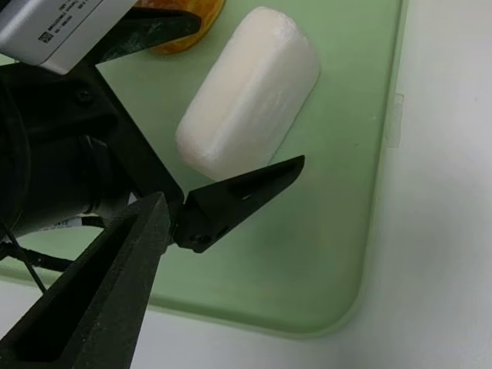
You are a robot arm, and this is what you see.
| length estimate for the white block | 8 cm |
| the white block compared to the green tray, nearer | the white block |
